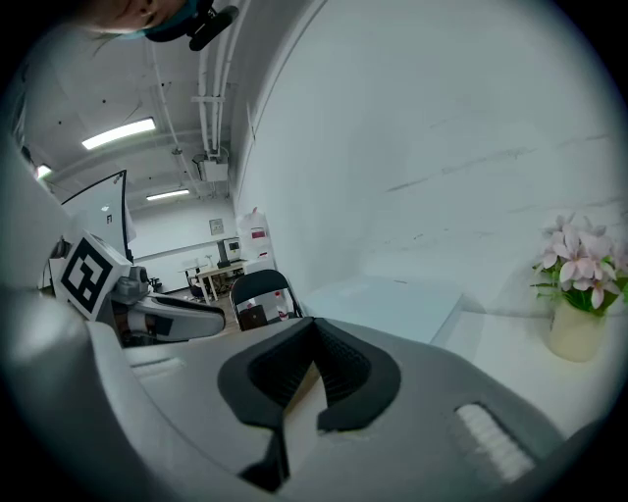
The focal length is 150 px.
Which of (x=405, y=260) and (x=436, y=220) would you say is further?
(x=405, y=260)

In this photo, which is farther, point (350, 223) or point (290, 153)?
point (290, 153)

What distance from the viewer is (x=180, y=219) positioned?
3.807m

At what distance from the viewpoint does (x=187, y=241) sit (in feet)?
13.050

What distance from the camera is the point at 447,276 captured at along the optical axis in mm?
270

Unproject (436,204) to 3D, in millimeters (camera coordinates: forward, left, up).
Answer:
(268, -266, 95)

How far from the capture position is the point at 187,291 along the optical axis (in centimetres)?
369.1

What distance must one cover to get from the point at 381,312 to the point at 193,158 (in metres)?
3.659

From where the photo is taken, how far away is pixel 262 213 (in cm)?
145.7

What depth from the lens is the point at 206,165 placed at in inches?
92.70

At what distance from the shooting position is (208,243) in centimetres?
432.3

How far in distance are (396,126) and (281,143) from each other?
0.760 m

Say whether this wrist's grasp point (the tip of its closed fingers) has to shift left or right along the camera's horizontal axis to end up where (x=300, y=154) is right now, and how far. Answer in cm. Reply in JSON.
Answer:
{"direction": "left", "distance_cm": 6.5}

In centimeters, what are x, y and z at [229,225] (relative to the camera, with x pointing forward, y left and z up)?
(466.5, 296.4, 74.3)

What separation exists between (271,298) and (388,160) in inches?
44.24

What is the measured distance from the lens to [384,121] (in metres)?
0.304

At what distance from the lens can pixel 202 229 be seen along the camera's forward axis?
165.96 inches

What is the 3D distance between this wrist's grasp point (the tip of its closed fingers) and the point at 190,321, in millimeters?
116

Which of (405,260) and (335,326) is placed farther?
(405,260)

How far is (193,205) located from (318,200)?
539.3 cm

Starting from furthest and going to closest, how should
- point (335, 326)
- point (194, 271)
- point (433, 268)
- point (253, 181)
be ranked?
point (194, 271)
point (253, 181)
point (433, 268)
point (335, 326)

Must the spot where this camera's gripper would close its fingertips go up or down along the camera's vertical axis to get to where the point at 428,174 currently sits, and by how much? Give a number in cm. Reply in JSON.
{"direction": "up", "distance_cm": 21.7}

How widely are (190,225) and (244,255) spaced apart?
4.342 metres

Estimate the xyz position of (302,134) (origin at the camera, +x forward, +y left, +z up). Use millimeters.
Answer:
(610, 61, 541)

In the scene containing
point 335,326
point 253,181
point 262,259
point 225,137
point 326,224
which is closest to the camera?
point 335,326

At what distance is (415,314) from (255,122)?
5.966 ft

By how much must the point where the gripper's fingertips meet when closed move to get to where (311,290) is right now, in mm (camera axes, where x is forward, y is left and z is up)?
(763, 16, -206)
